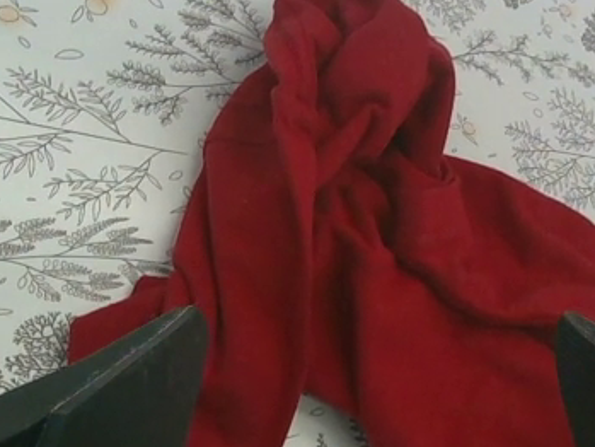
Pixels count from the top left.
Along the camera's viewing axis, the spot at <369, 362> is 26.1 cm out.
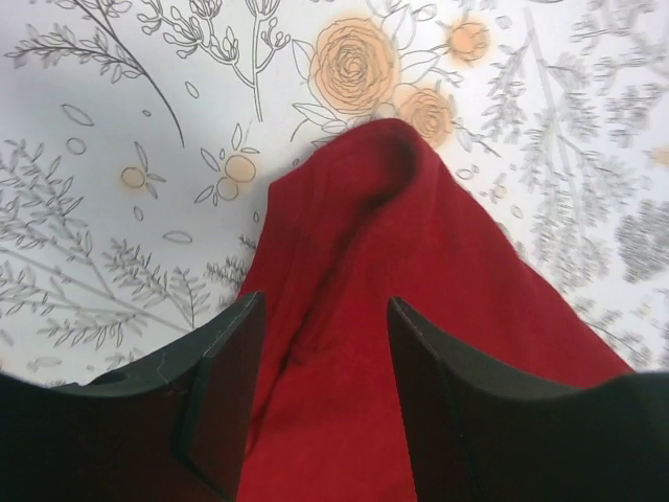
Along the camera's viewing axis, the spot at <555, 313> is 23.3 cm out.
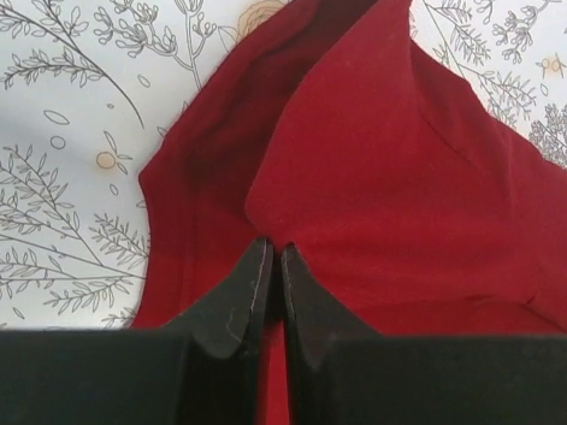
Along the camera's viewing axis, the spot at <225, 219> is 23.5 cm out.
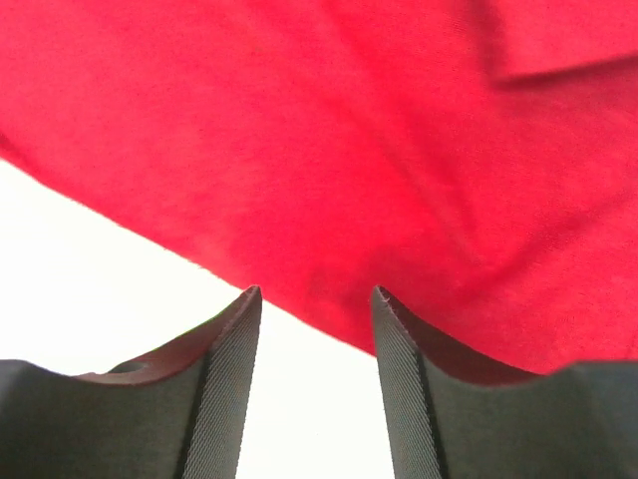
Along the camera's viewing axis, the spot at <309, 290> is 19.5 cm out.
